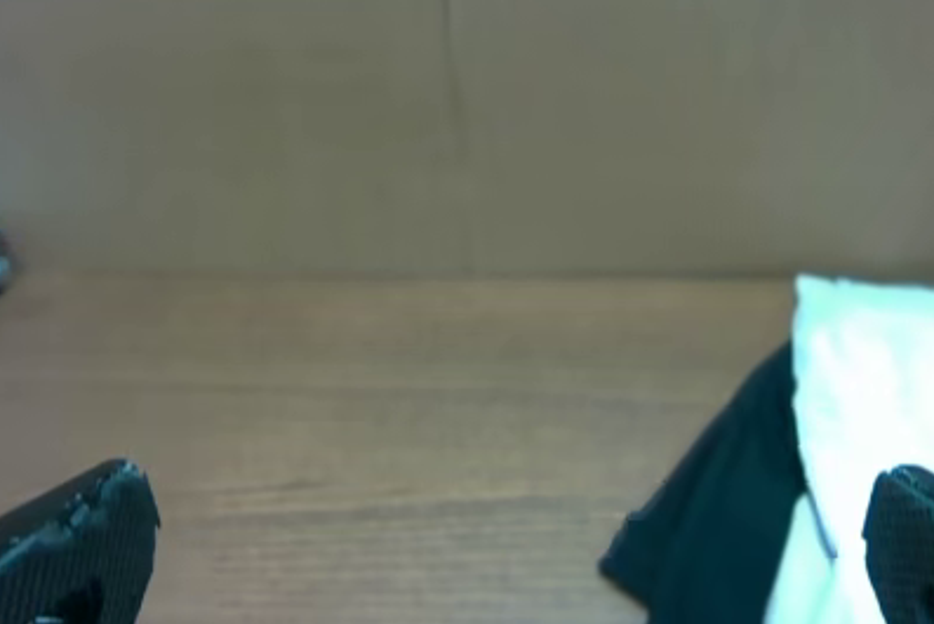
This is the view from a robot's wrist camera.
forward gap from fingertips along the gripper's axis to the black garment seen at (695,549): 9 inches.
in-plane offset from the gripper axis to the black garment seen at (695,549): 4 inches right, then 11 inches down.
